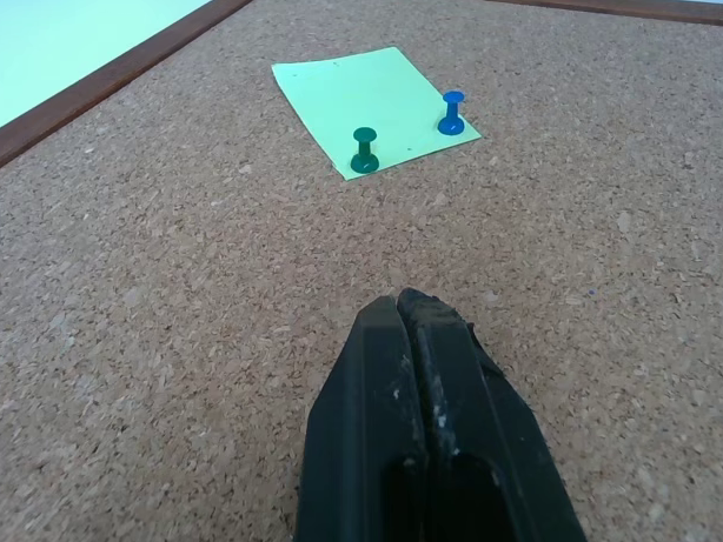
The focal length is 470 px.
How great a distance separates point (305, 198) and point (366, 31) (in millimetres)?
117

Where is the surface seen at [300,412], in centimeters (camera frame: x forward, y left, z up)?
(9.5, 1.2, -2.9)

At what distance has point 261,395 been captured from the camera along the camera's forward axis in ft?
0.32

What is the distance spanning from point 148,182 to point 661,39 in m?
0.21

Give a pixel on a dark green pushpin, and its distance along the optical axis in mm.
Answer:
(364,149), 141 mm

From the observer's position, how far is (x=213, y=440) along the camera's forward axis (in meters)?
0.09

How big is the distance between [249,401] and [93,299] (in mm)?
52

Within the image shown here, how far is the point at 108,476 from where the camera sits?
8.8cm

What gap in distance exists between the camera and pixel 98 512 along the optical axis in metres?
0.08

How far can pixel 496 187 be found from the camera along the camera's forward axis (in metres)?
0.14

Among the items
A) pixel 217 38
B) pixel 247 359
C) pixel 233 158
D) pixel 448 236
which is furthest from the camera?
pixel 217 38

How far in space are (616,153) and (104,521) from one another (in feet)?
0.54

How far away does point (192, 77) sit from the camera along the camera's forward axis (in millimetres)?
189

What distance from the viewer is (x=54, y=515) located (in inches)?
3.31

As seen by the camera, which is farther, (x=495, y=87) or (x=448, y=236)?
(x=495, y=87)

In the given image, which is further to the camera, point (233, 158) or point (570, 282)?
point (233, 158)

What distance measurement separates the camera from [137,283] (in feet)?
0.39

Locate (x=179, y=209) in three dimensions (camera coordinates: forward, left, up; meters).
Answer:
(0.136, 0.054, 0.018)
